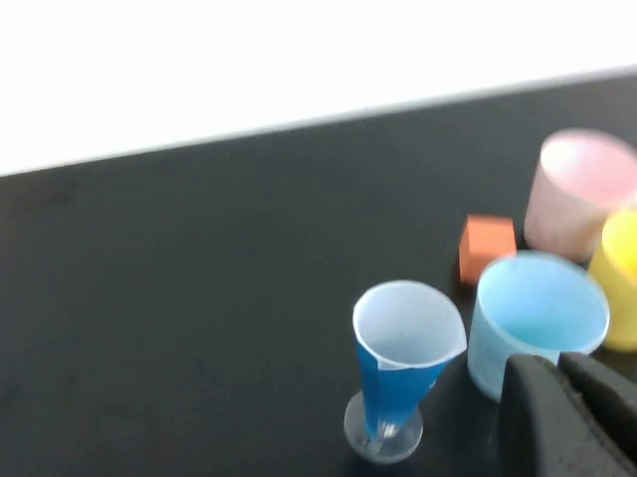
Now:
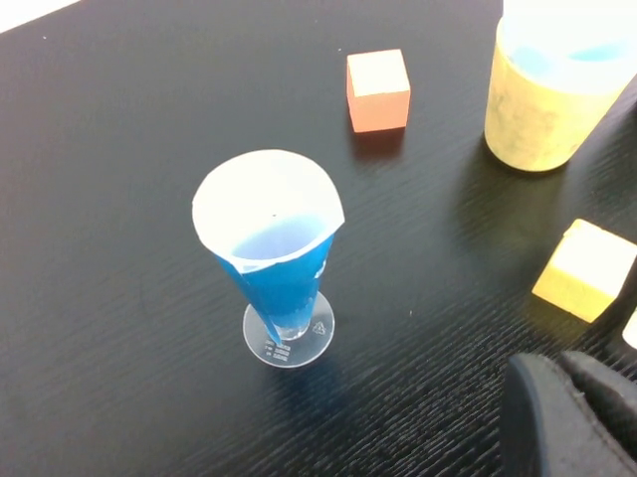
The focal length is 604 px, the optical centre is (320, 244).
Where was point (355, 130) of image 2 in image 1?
[461, 280]
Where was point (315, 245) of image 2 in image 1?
[442, 361]
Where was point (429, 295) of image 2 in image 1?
hidden
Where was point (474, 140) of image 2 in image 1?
hidden
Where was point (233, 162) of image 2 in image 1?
[386, 285]
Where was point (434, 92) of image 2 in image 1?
hidden
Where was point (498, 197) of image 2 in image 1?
hidden
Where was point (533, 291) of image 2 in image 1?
hidden
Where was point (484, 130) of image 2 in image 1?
hidden
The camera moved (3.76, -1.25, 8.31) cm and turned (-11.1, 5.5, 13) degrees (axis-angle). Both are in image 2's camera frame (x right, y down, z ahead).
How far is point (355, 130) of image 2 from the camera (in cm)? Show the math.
Same point in image 1: (461, 280)
Lens distortion: small
Corrected for the turn = (461, 280) rotated by (11.1, -5.5, -13) degrees = (394, 138)
Disparity in x = 394 − 355 = 39 px
Pixels from centre = 394 − 320 = 74 px
Depth = (focal length × move right − pixels from centre × move ahead) / disparity = (604 × 3.76 − 74 × 8.31) / 39 = (2271.04 − 614.94) / 39 = 1656.1 / 39 = 42.5 cm
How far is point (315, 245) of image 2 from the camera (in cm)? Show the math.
Same point in image 1: (442, 361)
Lens distortion: small
Corrected for the turn = (442, 361) rotated by (11.1, -5.5, -13) degrees = (391, 220)
Disparity in x = 391 − 315 = 76 px
Pixels from centre = 391 − 320 = 71 px
Depth = (focal length × move right − pixels from centre × move ahead) / disparity = (604 × 3.76 − 71 × 8.31) / 76 = (2271.04 − 590.01) / 76 = 1681.03 / 76 = 22.1 cm
